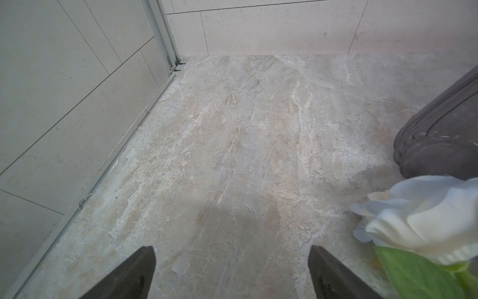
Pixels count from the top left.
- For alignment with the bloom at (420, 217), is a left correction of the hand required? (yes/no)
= No.
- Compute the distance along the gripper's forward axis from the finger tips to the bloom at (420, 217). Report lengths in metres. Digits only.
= 0.015
